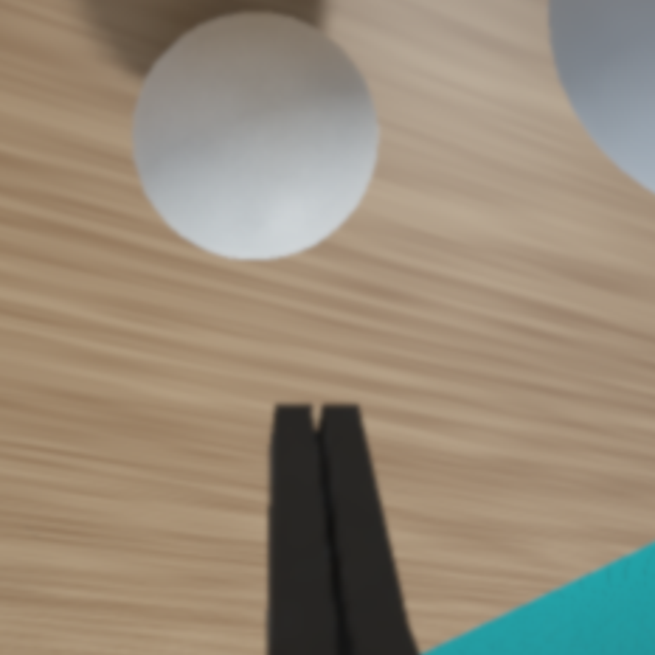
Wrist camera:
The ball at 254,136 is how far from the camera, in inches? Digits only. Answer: 5.2
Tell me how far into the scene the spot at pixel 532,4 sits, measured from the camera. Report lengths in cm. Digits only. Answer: 16.5
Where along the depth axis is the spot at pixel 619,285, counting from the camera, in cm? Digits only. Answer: 24.7
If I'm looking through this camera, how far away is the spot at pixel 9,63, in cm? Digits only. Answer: 15.7
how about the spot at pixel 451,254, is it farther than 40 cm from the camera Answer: No.
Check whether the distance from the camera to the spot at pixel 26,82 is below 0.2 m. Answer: Yes.
